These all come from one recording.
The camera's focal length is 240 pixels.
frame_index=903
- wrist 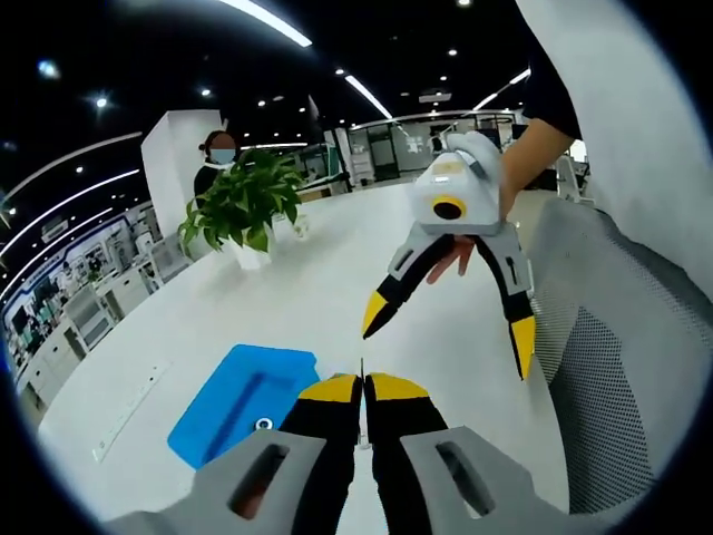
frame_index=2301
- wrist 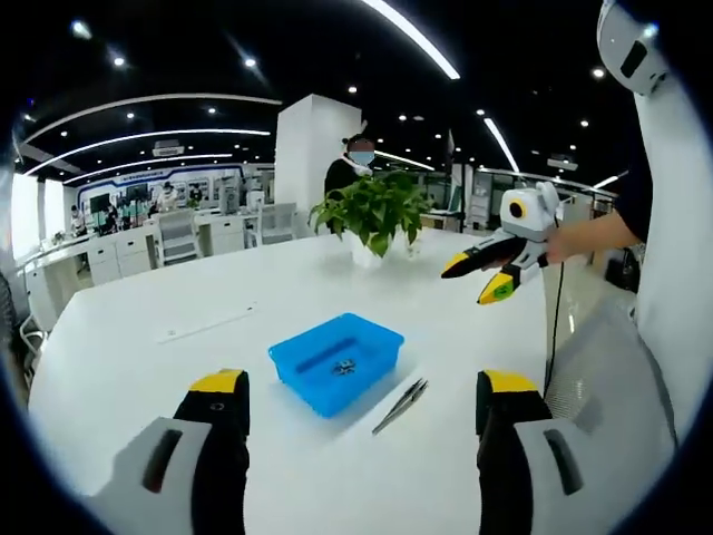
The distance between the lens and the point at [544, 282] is 0.733m.
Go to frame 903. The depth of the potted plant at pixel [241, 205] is 0.472m.
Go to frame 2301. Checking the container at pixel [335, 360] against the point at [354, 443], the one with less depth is the point at [354, 443].
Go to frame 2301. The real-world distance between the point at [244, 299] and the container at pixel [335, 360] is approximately 0.327m.
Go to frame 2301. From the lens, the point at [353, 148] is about 1.576m away.
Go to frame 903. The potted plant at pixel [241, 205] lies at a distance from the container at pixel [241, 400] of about 0.409m.
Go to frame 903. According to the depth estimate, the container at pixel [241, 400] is 0.232m from the camera.
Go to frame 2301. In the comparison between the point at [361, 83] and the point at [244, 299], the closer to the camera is the point at [244, 299].
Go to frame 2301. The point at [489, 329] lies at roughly 0.446m from the camera.
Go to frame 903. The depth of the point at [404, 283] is 0.231m.
